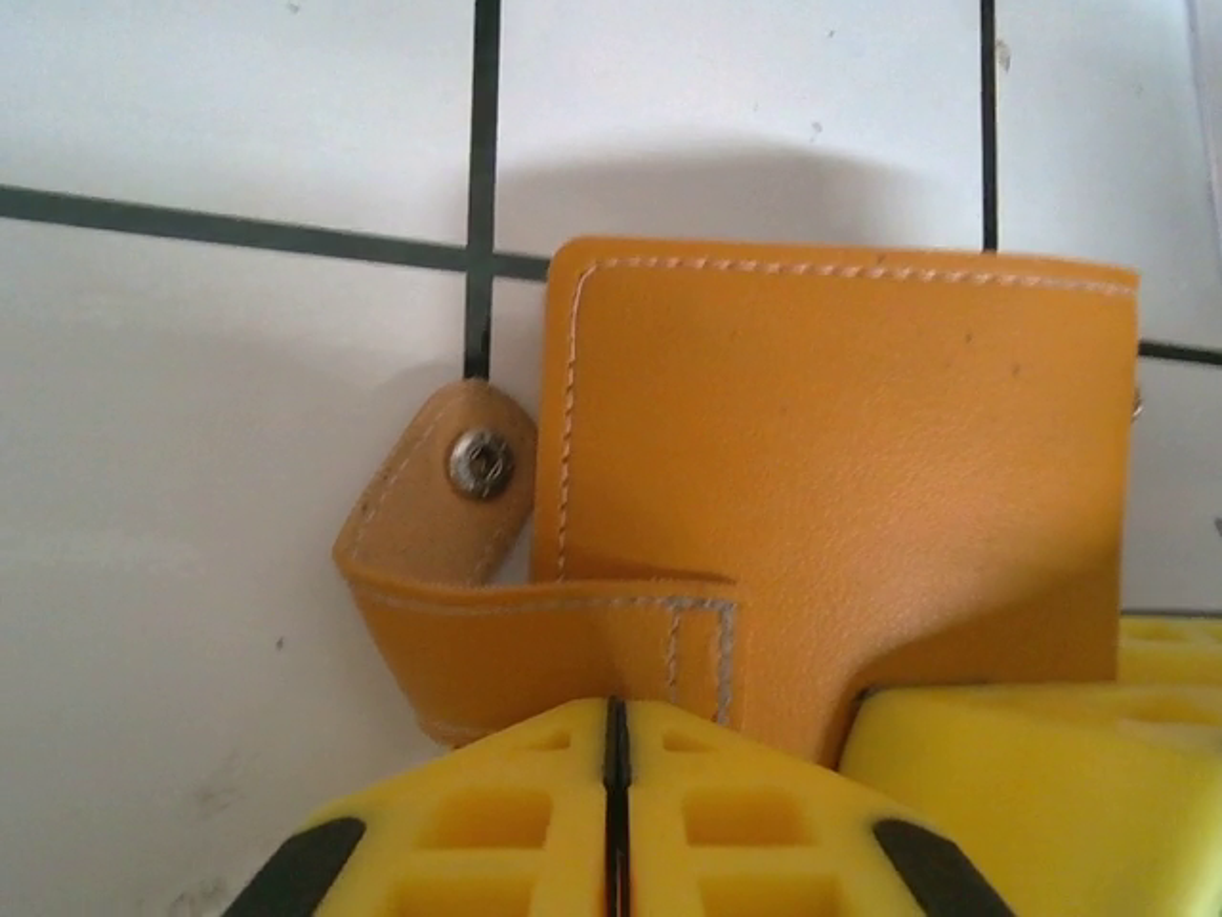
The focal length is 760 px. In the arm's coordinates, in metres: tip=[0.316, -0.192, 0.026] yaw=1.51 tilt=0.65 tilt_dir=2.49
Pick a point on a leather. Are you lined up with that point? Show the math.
Leather: at (829, 478)
Spot straight below the gripper: (565, 701)
Offset right in the image ≈ 0.021 m
Offset up in the image ≈ 0.032 m
Image right, in the arm's axes = (cos(yaw), sin(yaw)) = (cos(1.51), sin(1.51)) = (0.061, 0.998)
Image up, in the arm's axes = (-sin(yaw), cos(yaw)) = (-0.998, 0.061)
Move = offset right × image right + offset up × image up = 0.021 × (0.061, 0.998) + 0.032 × (-0.998, 0.061) = (-0.031, 0.023) m
New position = tip + move = (0.316, -0.192) + (-0.031, 0.023) = (0.285, -0.169) m
Length of the move = √((-0.031)² + 0.023²) = 0.039 m
Lined up (within 0.02 m)? 0.039 ≥ 0.02, so no
